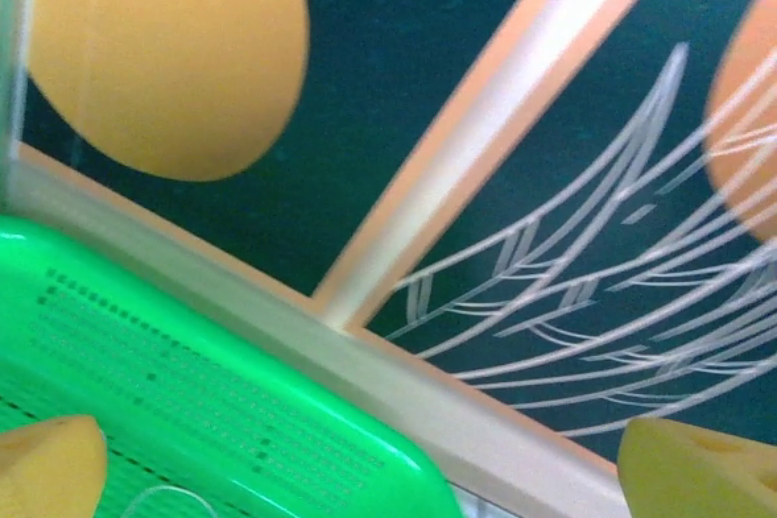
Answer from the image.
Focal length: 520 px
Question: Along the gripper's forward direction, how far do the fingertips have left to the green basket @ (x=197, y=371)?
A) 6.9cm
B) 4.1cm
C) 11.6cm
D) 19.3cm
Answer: D) 19.3cm

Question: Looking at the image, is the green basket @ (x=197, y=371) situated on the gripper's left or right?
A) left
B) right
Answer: A) left

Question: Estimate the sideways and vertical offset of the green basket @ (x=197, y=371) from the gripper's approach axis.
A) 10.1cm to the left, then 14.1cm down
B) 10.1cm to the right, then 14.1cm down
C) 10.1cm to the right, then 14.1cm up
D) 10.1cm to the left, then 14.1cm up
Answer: A) 10.1cm to the left, then 14.1cm down

